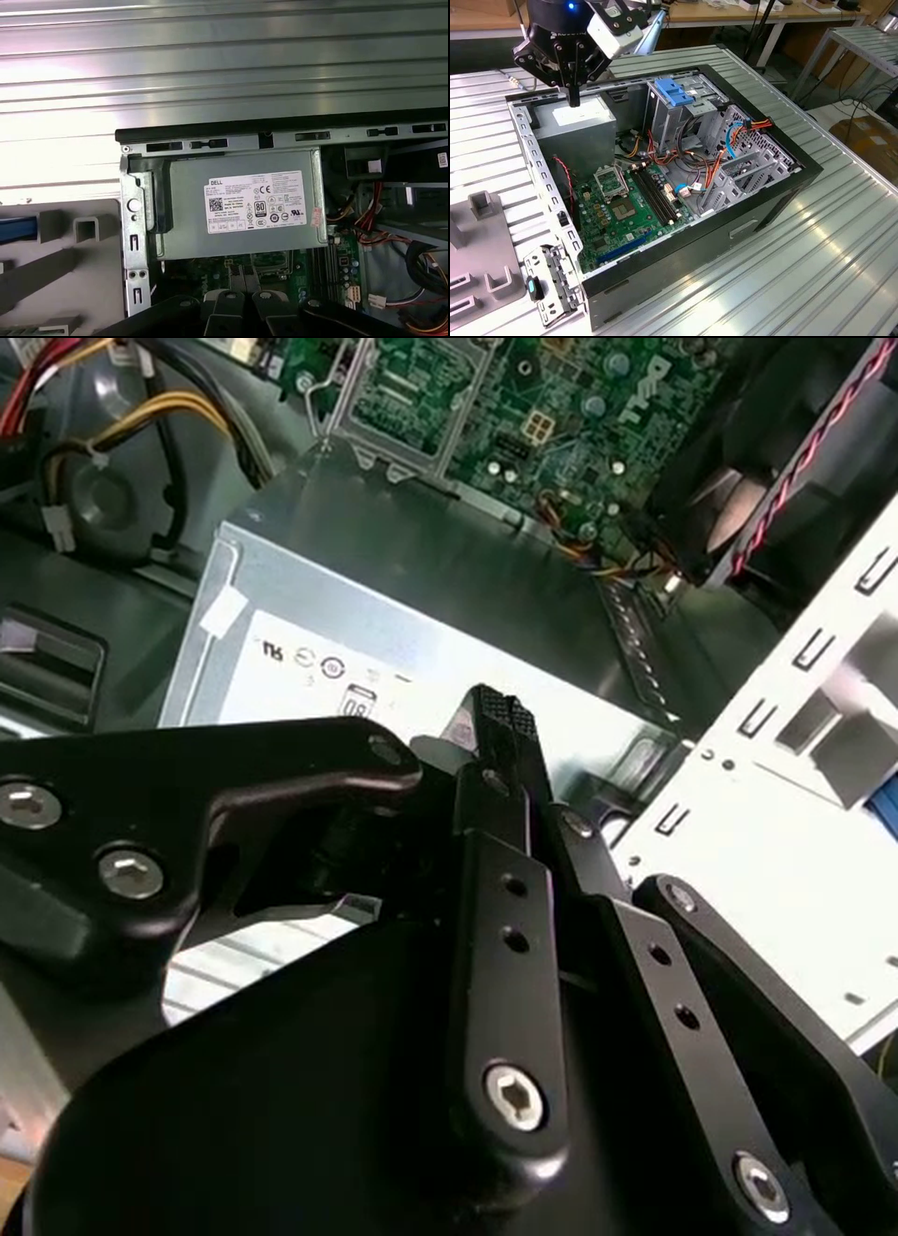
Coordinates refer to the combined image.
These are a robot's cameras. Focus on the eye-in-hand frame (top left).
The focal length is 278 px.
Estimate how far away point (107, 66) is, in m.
0.381
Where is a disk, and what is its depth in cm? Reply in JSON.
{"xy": [16, 229], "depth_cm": 29.7}
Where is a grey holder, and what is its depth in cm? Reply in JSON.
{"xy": [43, 271], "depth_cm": 29.9}
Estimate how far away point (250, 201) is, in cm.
21.6
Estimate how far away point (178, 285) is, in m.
0.349
